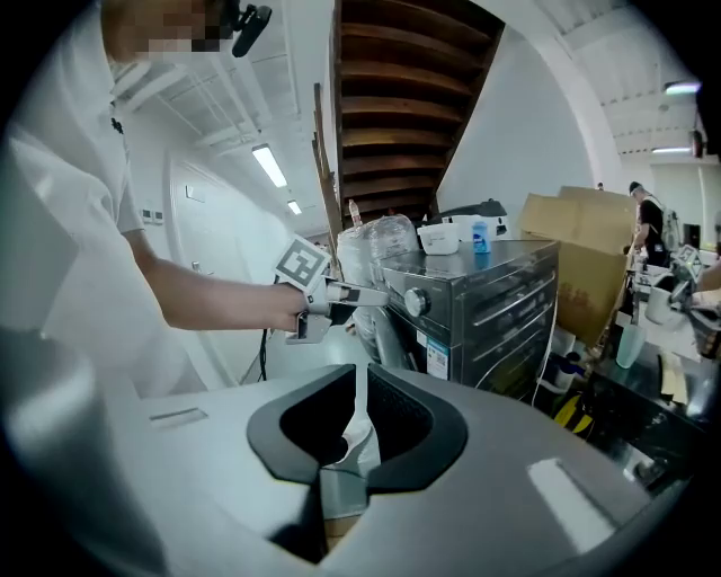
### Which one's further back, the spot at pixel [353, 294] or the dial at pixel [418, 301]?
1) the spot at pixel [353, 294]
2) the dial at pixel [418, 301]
2

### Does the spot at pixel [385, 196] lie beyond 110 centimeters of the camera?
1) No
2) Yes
2

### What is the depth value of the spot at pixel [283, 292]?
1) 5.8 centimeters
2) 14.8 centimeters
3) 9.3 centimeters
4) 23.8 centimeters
4

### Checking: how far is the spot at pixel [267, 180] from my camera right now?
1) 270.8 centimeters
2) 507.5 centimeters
1

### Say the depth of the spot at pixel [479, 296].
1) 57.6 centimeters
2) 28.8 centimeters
2

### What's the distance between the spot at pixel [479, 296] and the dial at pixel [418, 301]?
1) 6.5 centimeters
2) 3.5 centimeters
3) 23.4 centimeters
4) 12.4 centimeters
4

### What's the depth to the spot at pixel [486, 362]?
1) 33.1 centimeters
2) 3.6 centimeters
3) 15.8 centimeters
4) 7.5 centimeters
1

